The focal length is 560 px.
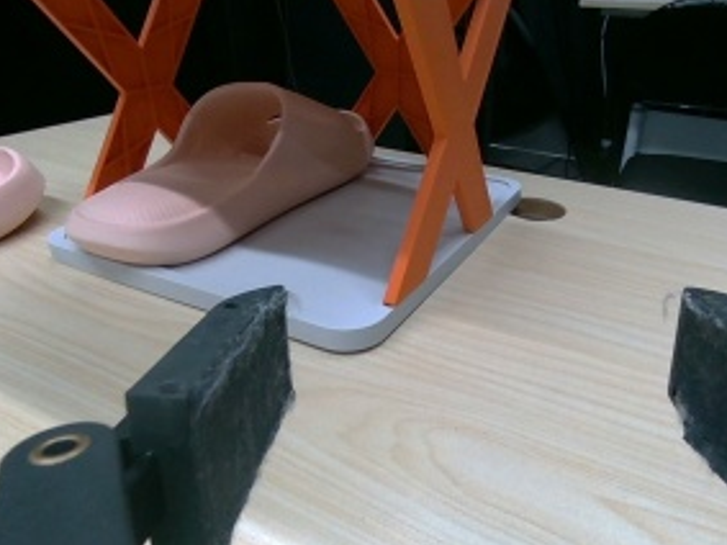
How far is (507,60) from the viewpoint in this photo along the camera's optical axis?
199.0 centimetres

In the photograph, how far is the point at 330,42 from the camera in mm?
1696

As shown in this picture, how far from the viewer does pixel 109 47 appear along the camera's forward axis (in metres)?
0.378

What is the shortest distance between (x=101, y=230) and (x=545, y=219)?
11.51 inches

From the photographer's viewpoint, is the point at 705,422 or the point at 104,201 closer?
the point at 705,422

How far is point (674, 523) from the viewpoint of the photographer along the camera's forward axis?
0.177 metres

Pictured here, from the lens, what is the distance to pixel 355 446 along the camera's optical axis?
21.8cm

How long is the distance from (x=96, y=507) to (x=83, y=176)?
51.9cm

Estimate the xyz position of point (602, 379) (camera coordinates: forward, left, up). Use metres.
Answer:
(0.245, -0.110, -0.049)

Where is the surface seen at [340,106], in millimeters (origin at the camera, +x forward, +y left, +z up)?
(1791, 67, 523)

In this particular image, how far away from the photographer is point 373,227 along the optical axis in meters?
0.374

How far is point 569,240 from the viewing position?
377 mm

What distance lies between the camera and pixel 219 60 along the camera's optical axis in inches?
63.26

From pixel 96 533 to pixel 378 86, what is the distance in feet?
1.536

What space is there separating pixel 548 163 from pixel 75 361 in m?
2.347

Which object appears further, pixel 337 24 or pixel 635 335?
pixel 337 24

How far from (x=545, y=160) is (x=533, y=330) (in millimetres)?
2258

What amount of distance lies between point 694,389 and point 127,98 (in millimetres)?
400

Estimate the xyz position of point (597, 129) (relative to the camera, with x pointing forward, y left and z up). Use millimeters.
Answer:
(2123, -927, 566)

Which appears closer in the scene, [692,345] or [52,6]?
[692,345]

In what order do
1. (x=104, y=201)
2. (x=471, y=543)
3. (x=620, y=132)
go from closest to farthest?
(x=471, y=543), (x=104, y=201), (x=620, y=132)

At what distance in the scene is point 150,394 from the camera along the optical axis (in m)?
0.067

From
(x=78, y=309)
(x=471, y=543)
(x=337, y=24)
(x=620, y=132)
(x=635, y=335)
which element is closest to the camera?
(x=471, y=543)
